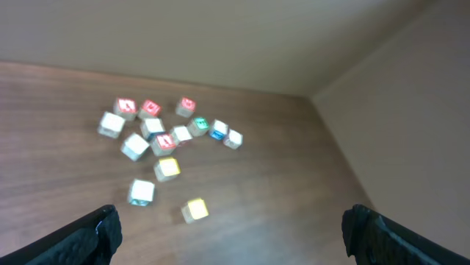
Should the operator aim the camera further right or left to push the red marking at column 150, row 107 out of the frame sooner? right
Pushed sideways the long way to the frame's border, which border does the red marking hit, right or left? right
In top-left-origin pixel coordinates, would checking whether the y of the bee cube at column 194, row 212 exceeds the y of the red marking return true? yes
